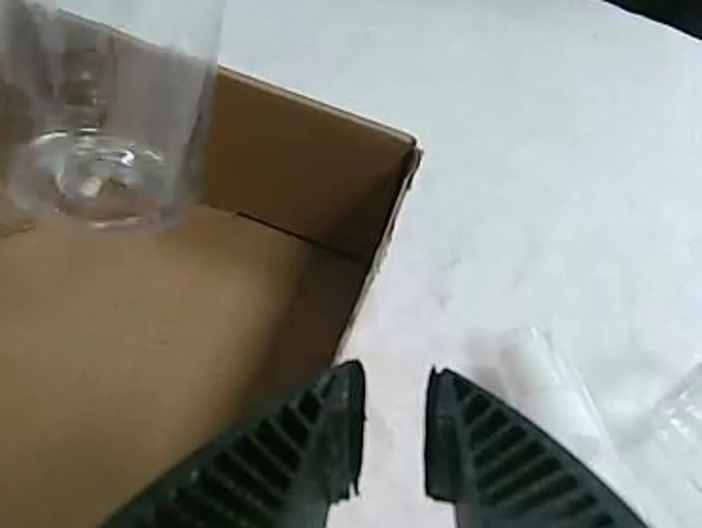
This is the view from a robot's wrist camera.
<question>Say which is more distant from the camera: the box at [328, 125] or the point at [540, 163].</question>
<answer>point at [540, 163]</answer>
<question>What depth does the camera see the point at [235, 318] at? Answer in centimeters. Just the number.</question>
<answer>25.8</answer>
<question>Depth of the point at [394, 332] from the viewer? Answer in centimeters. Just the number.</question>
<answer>27.0</answer>
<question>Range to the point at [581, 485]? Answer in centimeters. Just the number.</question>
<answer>10.6</answer>
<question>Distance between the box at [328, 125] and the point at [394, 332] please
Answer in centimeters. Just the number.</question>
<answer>6.8</answer>
